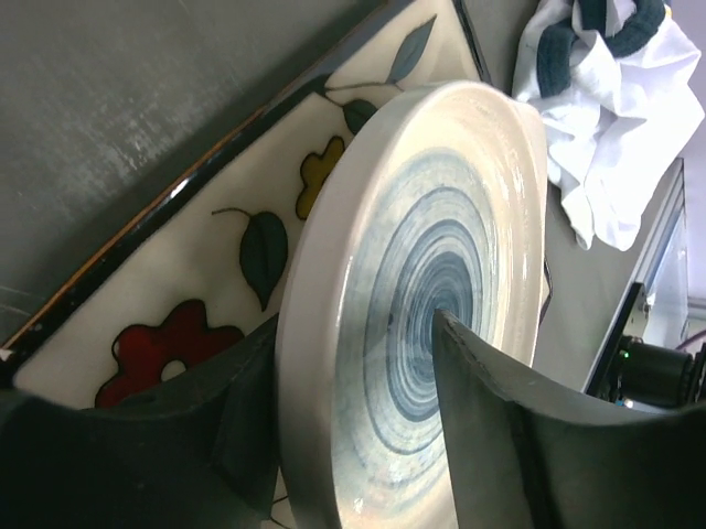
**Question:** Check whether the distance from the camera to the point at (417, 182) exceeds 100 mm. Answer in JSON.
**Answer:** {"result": true}

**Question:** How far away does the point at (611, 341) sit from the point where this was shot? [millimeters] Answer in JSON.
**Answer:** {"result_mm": 453}

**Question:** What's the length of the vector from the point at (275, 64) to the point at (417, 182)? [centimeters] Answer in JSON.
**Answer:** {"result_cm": 6.3}

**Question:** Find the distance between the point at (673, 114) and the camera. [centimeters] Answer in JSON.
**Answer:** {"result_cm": 36.0}

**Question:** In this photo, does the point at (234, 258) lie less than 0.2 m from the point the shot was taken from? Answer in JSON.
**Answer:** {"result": true}

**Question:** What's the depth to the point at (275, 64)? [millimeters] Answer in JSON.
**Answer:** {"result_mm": 146}

